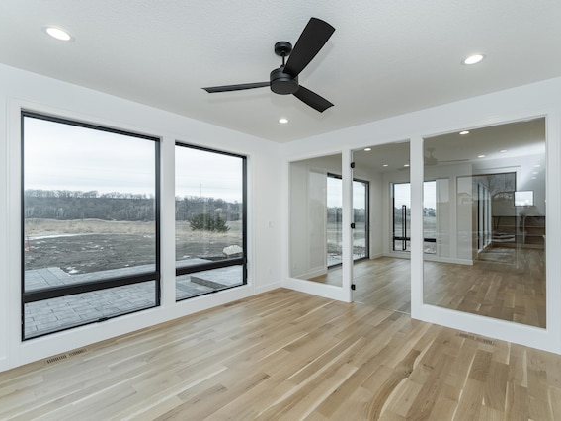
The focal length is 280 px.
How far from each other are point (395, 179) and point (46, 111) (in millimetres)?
4540

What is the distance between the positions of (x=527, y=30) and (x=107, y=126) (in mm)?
4075

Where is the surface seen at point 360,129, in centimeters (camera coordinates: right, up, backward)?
(124, 123, -420)

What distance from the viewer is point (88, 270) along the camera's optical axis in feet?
10.7

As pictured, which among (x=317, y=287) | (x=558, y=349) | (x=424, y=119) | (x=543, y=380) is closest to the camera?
(x=543, y=380)

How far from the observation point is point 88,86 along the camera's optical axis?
3.09 m

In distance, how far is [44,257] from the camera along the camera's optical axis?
299cm

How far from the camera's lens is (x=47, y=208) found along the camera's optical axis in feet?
9.87

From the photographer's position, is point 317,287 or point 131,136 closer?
point 131,136

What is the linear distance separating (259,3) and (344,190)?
3.08m

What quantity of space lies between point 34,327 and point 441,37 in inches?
179

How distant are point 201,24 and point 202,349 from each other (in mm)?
2923

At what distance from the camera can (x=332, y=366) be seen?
8.41 feet

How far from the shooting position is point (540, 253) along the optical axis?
2.88 metres

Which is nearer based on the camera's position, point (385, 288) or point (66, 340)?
point (66, 340)

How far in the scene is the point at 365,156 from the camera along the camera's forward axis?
14.7 feet

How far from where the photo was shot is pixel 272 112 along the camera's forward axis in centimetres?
369

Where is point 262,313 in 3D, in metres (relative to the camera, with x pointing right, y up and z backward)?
(-0.24, -1.45, -3.92)

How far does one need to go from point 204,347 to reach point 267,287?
84.9 inches

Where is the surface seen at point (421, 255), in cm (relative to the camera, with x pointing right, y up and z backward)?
(190, -61, -366)

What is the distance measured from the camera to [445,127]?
3.38 metres

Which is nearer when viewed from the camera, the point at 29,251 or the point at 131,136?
the point at 29,251

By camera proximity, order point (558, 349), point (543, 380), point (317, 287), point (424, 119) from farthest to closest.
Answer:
point (317, 287)
point (424, 119)
point (558, 349)
point (543, 380)
